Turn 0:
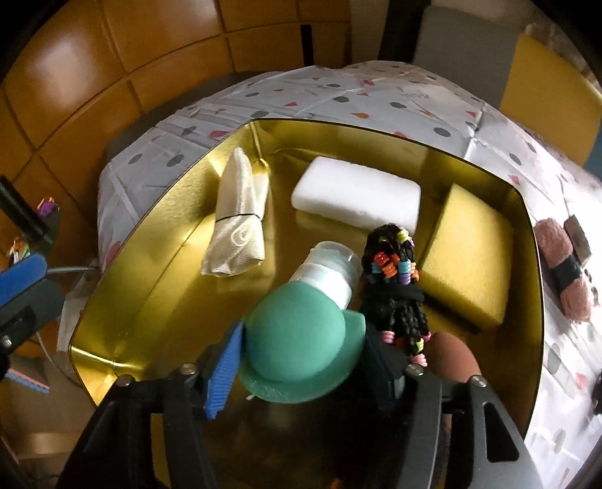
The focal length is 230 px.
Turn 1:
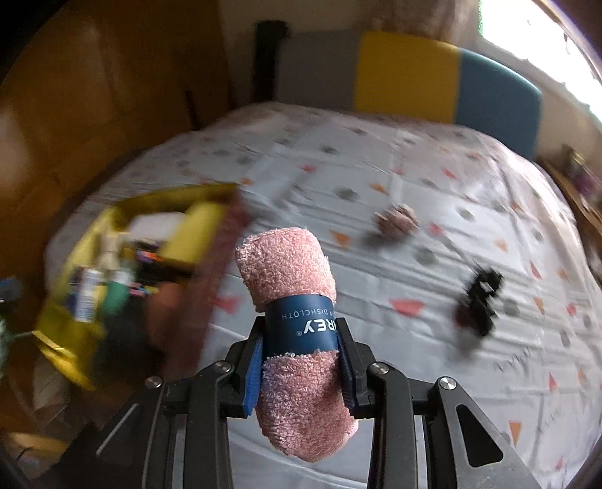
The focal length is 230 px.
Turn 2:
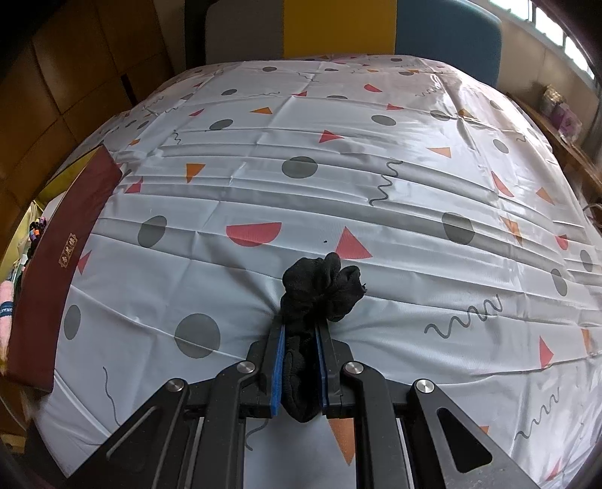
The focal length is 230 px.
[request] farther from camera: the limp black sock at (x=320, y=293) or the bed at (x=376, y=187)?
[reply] The bed
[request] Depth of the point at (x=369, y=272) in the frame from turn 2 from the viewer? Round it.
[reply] 14 centimeters
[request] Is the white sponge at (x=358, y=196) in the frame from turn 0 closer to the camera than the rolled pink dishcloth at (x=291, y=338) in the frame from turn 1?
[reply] No
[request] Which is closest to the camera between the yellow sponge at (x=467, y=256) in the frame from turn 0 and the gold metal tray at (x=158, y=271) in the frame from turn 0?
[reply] The yellow sponge
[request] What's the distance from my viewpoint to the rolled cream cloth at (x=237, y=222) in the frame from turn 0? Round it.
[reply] 16 centimeters
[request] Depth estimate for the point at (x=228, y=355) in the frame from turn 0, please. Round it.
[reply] 9 centimeters
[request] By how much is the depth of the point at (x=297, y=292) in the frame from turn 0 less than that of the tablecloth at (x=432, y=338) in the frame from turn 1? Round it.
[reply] 8 centimeters
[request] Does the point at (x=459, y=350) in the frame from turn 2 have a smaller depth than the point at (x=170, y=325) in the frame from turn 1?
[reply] Yes
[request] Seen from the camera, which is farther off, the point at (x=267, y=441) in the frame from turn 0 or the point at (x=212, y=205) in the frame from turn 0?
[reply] The point at (x=212, y=205) in the frame from turn 0
